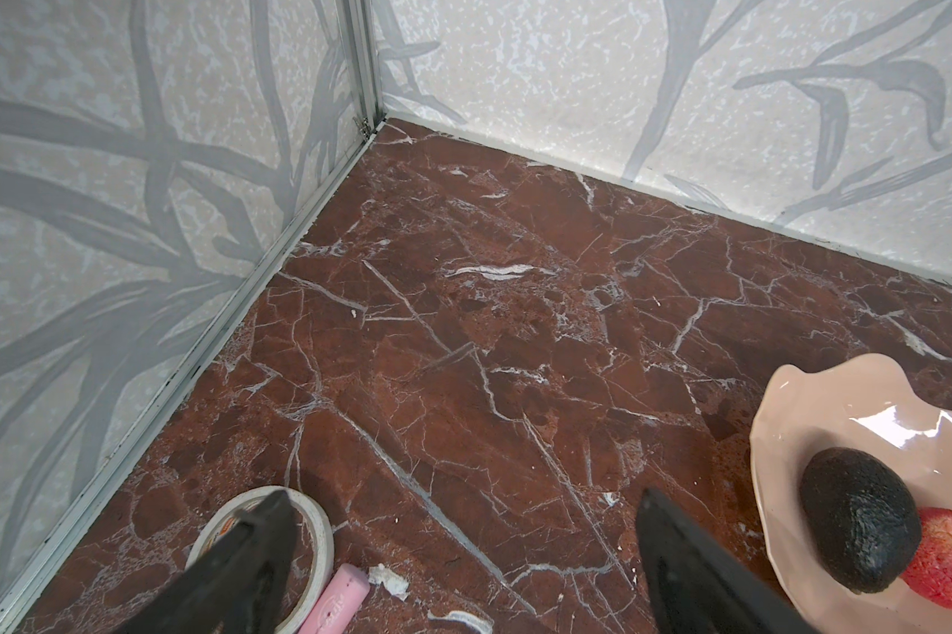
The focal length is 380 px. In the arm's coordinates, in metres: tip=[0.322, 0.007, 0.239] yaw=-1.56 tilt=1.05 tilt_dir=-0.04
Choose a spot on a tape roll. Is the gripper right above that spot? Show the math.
Tape roll: pixel (315, 520)
Spot straight below the gripper: (437, 548)
Error right in the picture ≈ -0.088 m
Error up in the picture ≈ 0.016 m
Picture right, in the arm's axes = (cos(yaw), sin(yaw)) = (cos(-1.56), sin(-1.56)) = (0.011, -1.000)
Picture up, in the arm's axes = (-sin(yaw), cos(yaw)) = (1.000, 0.011)
Move = error right × picture right + error up × picture up = -0.088 × (0.011, -1.000) + 0.016 × (1.000, 0.011) = (0.015, 0.088) m
Target = tip + move = (0.322, 0.007) + (0.015, 0.088) = (0.337, 0.095) m
Distance to move = √(0.015² + 0.088²) = 0.089 m
Lined up (within 0.02 m)? 0.089 ≥ 0.02, so no
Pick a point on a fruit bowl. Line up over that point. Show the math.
Fruit bowl: pixel (855, 404)
Spot straight below the gripper: (437, 548)
Error right in the picture ≈ 0.356 m
Error up in the picture ≈ 0.093 m
Picture right, in the arm's axes = (cos(yaw), sin(yaw)) = (cos(-1.56), sin(-1.56)) = (0.011, -1.000)
Picture up, in the arm's axes = (-sin(yaw), cos(yaw)) = (1.000, 0.011)
Move = error right × picture right + error up × picture up = 0.356 × (0.011, -1.000) + 0.093 × (1.000, 0.011) = (0.097, -0.355) m
Target = tip + move = (0.322, 0.007) + (0.097, -0.355) = (0.419, -0.348) m
Distance to move = √(0.097² + (-0.355)²) = 0.368 m
Already lined up (within 0.02 m)? 0.368 ≥ 0.02, so no
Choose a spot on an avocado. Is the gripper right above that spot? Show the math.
Avocado: pixel (859, 507)
Spot straight below the gripper: (437, 548)
Error right in the picture ≈ 0.300 m
Error up in the picture ≈ 0.019 m
Picture right, in the arm's axes = (cos(yaw), sin(yaw)) = (cos(-1.56), sin(-1.56)) = (0.011, -1.000)
Picture up, in the arm's axes = (-sin(yaw), cos(yaw)) = (1.000, 0.011)
Move = error right × picture right + error up × picture up = 0.300 × (0.011, -1.000) + 0.019 × (1.000, 0.011) = (0.022, -0.300) m
Target = tip + move = (0.322, 0.007) + (0.022, -0.300) = (0.344, -0.293) m
Distance to move = √(0.022² + (-0.300)²) = 0.301 m
Lined up (within 0.02 m)? 0.301 ≥ 0.02, so no
